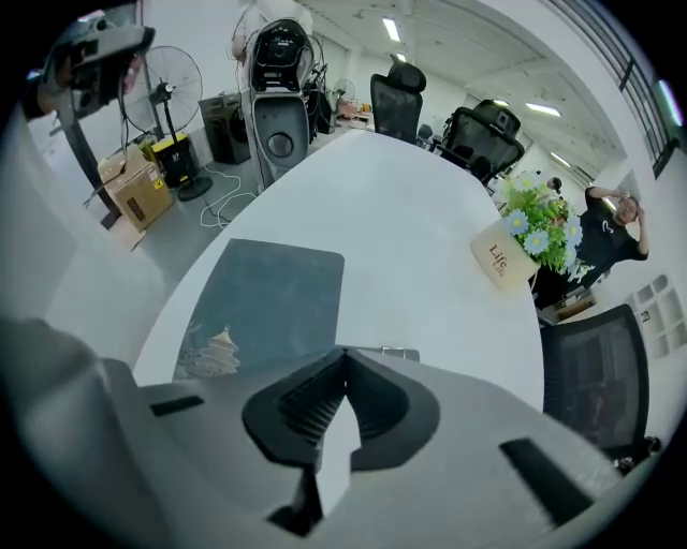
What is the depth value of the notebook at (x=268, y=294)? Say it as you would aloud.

sixteen centimetres

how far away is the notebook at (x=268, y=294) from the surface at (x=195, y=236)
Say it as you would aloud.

one hundred thirty-nine centimetres

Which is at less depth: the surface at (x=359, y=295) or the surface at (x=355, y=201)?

the surface at (x=359, y=295)

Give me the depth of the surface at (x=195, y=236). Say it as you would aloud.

ninety-nine centimetres

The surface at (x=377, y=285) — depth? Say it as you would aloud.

nineteen centimetres

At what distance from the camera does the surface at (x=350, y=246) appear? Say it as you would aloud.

twenty-one centimetres

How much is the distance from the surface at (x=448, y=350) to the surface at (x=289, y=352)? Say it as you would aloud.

eighteen centimetres

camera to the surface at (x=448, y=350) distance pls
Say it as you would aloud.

sixteen centimetres

